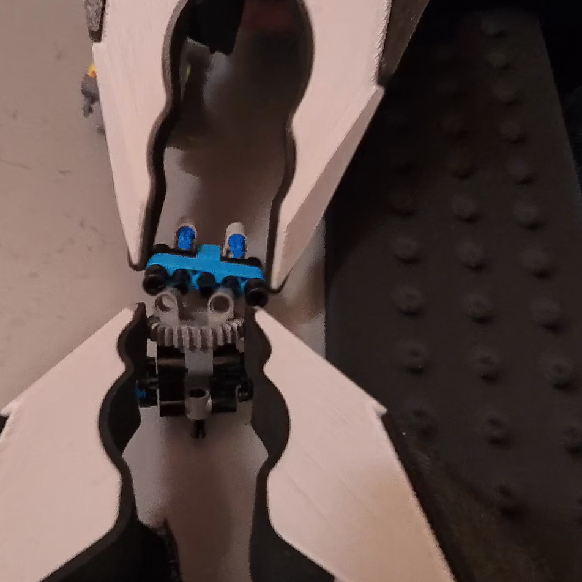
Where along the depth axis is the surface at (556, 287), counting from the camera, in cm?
19.9 centimeters.
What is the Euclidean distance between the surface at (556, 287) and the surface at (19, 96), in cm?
22.8 centimeters.
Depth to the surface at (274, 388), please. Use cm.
10.1 centimeters.
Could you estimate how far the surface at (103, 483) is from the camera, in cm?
7.0 centimeters.
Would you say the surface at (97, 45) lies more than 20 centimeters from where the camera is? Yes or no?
No.
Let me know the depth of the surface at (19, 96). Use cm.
21.0 centimeters.
